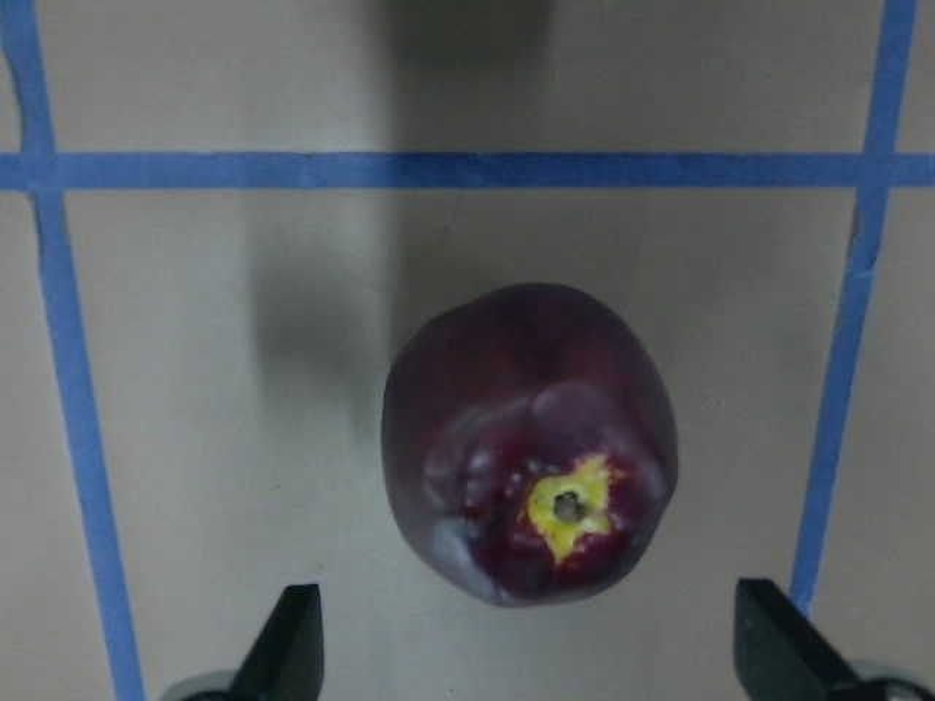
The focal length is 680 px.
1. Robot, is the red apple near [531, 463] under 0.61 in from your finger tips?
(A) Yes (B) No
(B) No
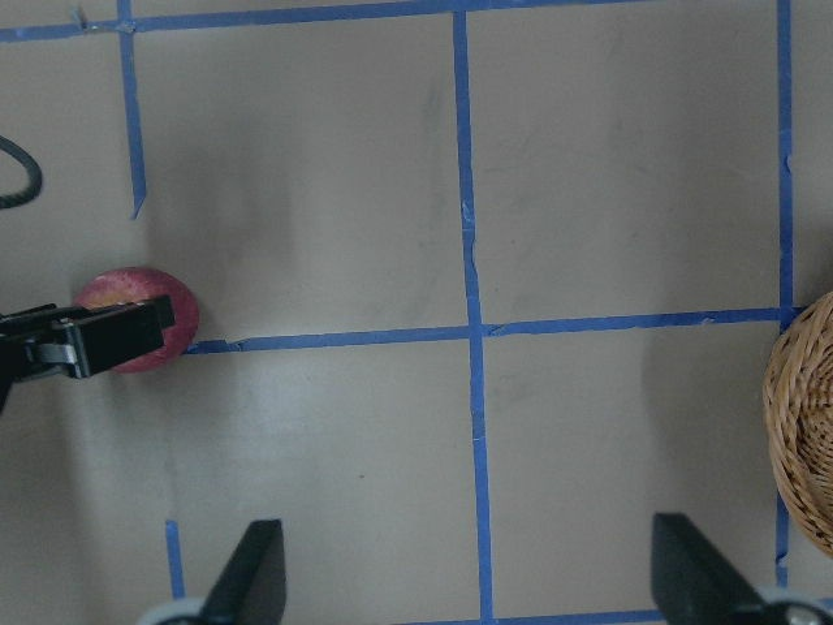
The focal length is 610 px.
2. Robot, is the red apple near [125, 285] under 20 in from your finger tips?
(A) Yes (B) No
(A) Yes
